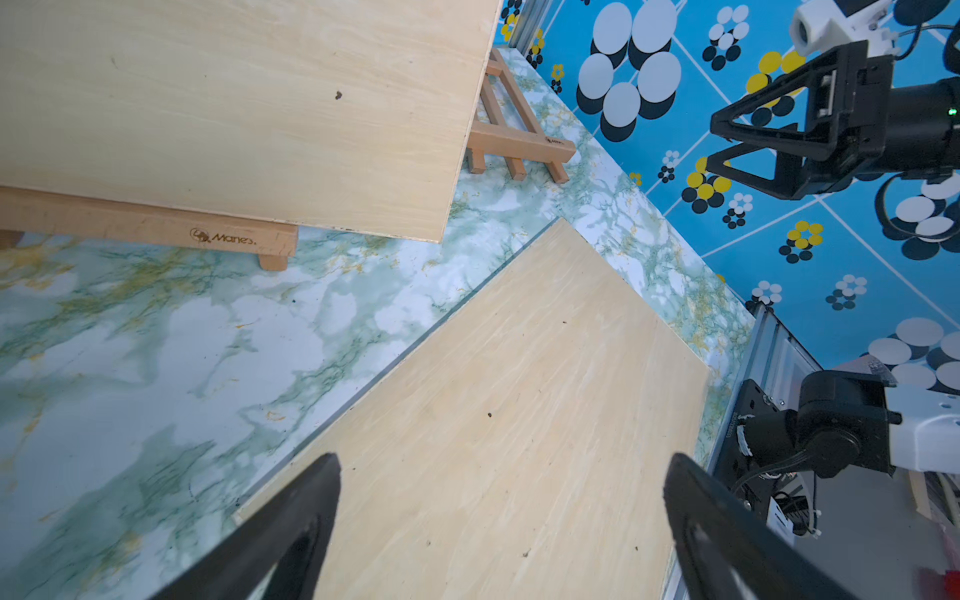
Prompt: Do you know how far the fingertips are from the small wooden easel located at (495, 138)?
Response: about 435 millimeters

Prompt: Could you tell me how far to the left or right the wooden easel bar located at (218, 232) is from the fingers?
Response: 198 millimeters left

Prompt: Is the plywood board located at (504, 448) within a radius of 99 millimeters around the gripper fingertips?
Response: nope

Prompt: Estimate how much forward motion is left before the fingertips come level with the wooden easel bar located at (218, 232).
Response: about 165 millimeters

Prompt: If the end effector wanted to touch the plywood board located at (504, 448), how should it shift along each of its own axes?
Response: 8 millimeters right; 174 millimeters down; 144 millimeters forward

